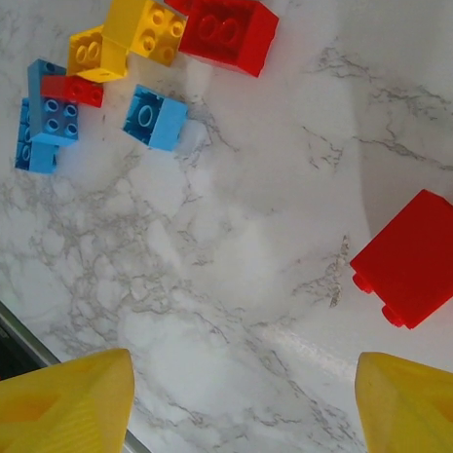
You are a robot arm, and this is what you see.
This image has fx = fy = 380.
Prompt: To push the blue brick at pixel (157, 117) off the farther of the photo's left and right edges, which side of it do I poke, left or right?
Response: left

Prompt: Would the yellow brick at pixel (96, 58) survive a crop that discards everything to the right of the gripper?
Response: yes

